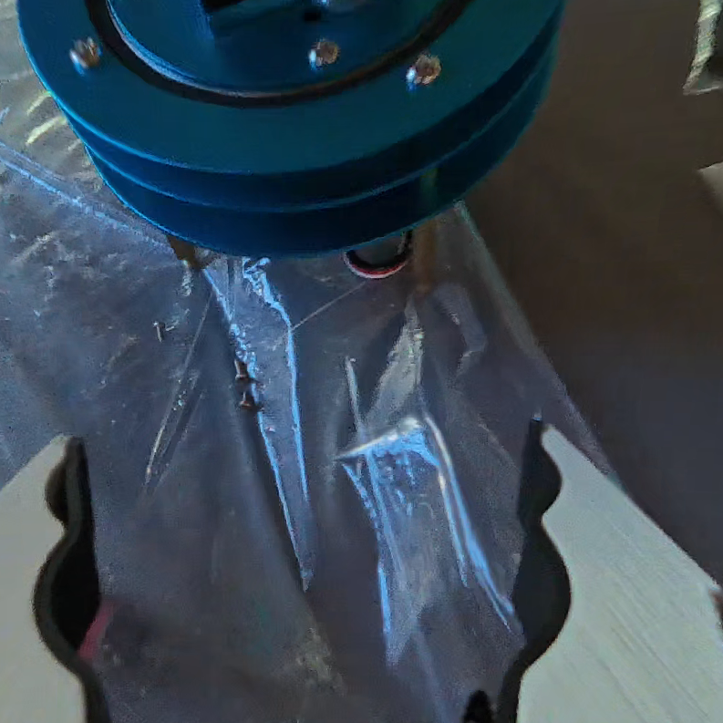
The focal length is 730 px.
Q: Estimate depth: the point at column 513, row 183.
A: Approx. 23.4 centimetres.
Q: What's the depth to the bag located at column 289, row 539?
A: Approx. 18.9 centimetres.
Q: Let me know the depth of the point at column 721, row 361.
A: Approx. 20.2 centimetres.
